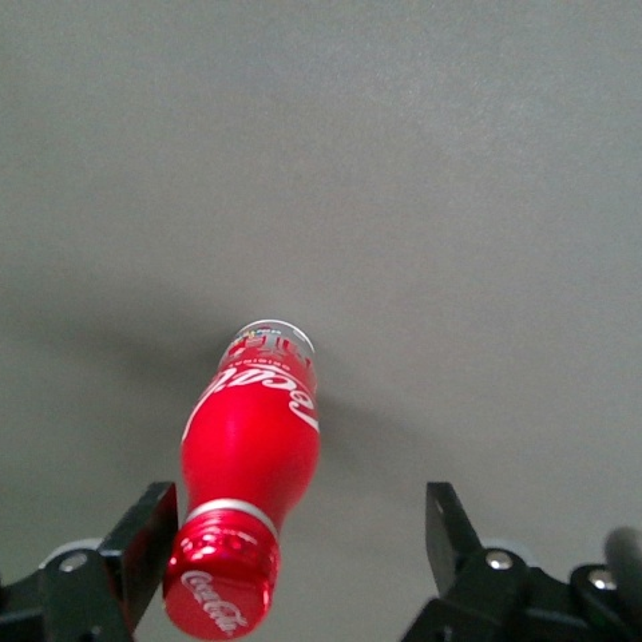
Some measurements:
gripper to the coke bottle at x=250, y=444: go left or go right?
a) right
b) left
b)

